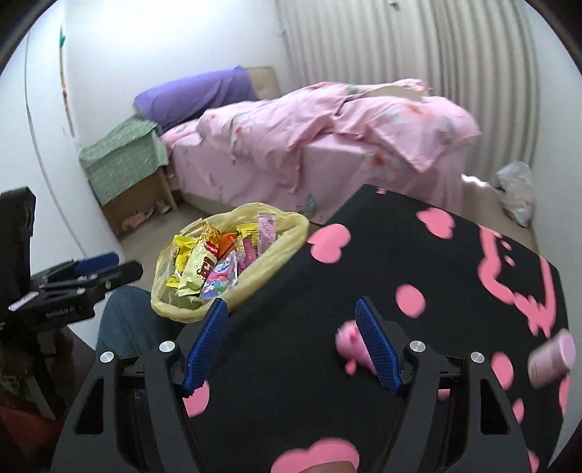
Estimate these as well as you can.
Q1. How much more remote from the camera is the purple pillow located at column 196, row 94 than point column 99, row 223, in centimeters?
A1. 58.0

Q2. how far away is the blurred pink wrapper located at column 345, row 346 from the camera in this shot
[centimeters]
A2. 19.1

Q3. Estimate the distance between the camera and point column 222, row 394. [centimeters]
A3. 18.1

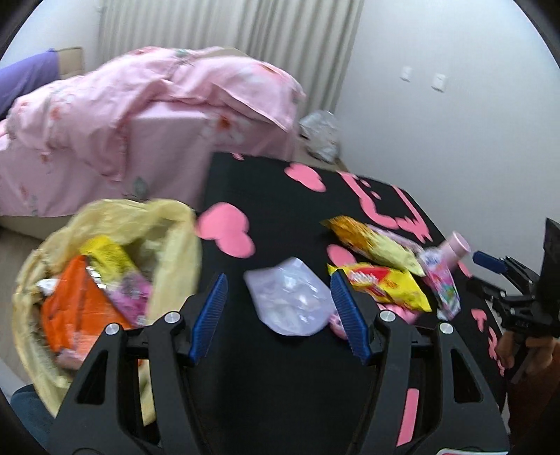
Q4. How much more remote from the camera is the black table located at column 287, row 209 than the yellow trash bag located at column 164, row 224, in centimeters?
A4. 8.3

Q5. how far away is the pale lilac wrapper located at column 290, row 298 from the camera in this shot
[centimeters]
A5. 19.5

Q6. Estimate the distance between the camera and point column 249, row 211. [centimeters]
A6. 27.6

